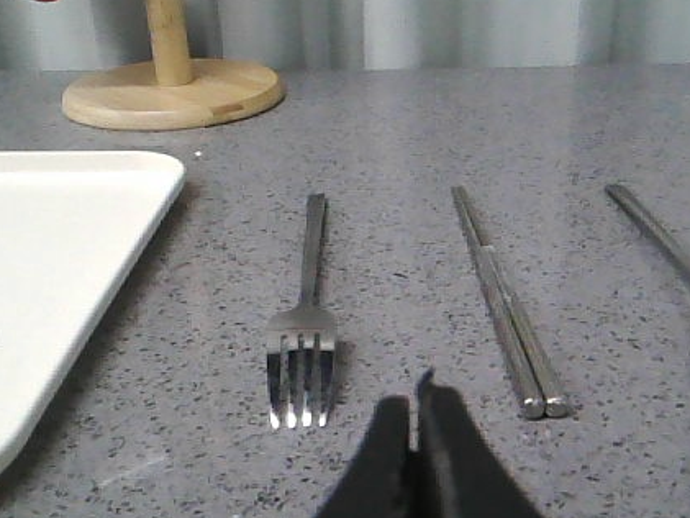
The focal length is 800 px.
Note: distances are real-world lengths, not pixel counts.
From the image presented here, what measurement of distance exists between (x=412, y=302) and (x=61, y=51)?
0.467 m

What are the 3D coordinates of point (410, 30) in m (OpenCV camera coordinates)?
(0.052, -0.183, 0.638)

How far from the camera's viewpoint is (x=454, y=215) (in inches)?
15.50

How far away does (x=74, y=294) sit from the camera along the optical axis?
0.335 metres

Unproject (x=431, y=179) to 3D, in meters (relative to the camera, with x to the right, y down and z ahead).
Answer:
(0.048, -0.044, 0.438)

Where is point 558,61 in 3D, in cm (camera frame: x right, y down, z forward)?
(17.5, -16.2, 64.9)

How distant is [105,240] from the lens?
0.379 metres

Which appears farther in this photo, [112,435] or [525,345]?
[525,345]

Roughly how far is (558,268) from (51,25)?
0.491 metres

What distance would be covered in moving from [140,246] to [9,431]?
0.406 feet

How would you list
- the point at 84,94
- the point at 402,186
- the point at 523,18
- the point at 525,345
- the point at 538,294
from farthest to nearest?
the point at 523,18 > the point at 84,94 > the point at 402,186 > the point at 538,294 > the point at 525,345

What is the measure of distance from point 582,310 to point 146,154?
0.823 feet

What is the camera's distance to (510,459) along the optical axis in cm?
23.8

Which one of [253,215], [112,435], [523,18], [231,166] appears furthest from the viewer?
[523,18]

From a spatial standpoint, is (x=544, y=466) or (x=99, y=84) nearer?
(x=544, y=466)

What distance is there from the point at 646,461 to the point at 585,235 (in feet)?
0.504

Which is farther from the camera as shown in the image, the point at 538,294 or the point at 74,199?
the point at 74,199

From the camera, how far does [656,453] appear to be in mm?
237

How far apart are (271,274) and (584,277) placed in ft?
0.434

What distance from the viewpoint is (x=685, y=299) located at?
31.5 cm

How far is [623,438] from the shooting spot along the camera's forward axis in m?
0.244

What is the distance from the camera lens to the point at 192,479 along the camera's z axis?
0.783ft

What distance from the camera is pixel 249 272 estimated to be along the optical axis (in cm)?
35.0
